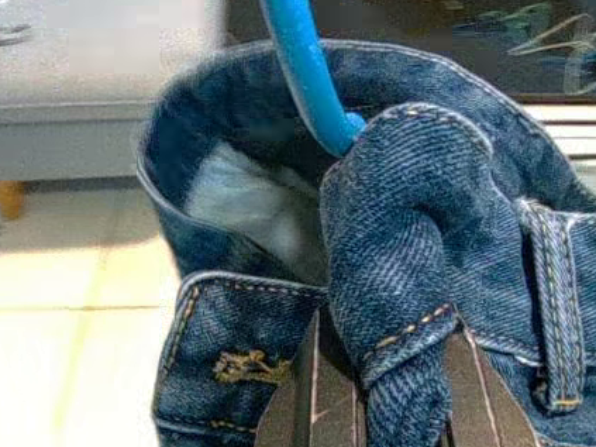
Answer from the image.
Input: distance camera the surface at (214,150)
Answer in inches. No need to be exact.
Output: 7
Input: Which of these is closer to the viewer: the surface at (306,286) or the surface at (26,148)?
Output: surface at (306,286)
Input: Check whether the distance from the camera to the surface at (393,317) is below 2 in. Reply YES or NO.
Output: NO
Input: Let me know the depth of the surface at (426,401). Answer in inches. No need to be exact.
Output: 3
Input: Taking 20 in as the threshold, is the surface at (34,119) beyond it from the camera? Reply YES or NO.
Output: YES
